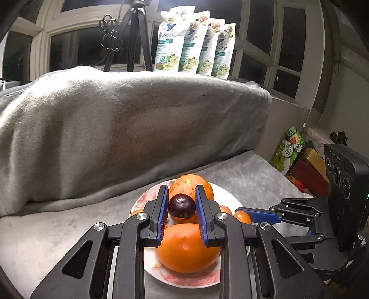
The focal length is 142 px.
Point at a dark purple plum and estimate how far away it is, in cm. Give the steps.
Position in the image: (182, 205)
Opposite edges: (181, 218), (184, 193)
Apparent span = sqrt((184 - 181)^2 + (218 - 193)^2) = 25 px
Actual span ≈ 2.1 cm
Distance = focal length * actual span / apparent span = 142 * 2.1 / 25 = 11.9 cm
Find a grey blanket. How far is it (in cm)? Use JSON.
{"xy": [129, 129], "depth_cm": 18.2}
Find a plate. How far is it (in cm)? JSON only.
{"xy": [233, 198], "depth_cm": 22.1}
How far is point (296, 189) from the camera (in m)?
0.28
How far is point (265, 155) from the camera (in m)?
0.58
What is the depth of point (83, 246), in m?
0.05
